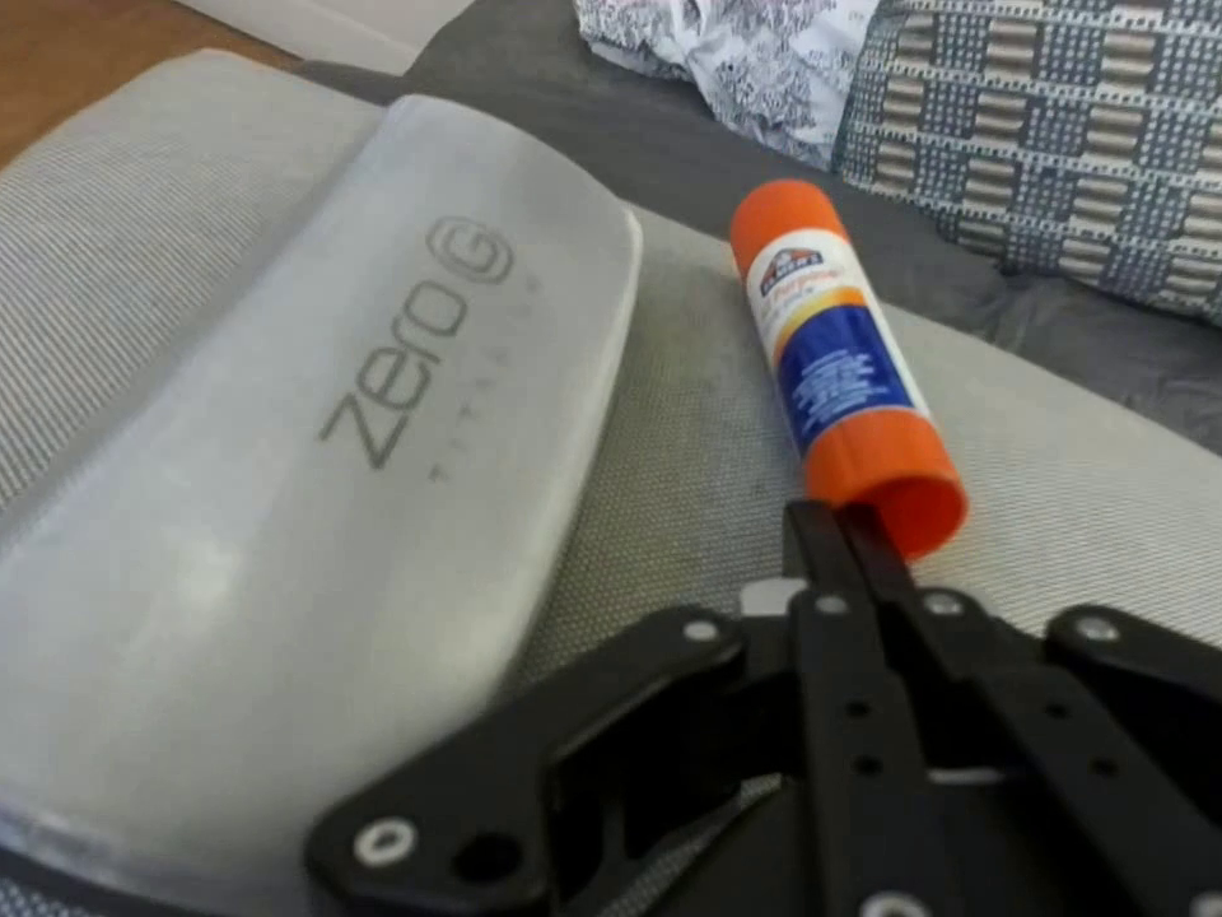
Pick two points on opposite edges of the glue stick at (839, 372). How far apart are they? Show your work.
Real size ≈ 2.6 cm
Opposite edges: (782, 399), (899, 345)
Size in the image = √((899 - 782)² + (399 - 345)²) = 129 px
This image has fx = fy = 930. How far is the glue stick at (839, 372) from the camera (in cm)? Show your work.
Distance from the camera = focal length × real size / size in the image = 930 × 2.6 / 129 = 18.7 cm
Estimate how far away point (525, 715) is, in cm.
10.3
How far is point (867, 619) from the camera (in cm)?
12.3
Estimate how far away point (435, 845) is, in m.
0.085
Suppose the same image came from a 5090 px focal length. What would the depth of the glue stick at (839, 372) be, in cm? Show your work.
Distance from the camera = focal length × real size / size in the image = 5090 × 2.6 / 129 = 102.6 cm
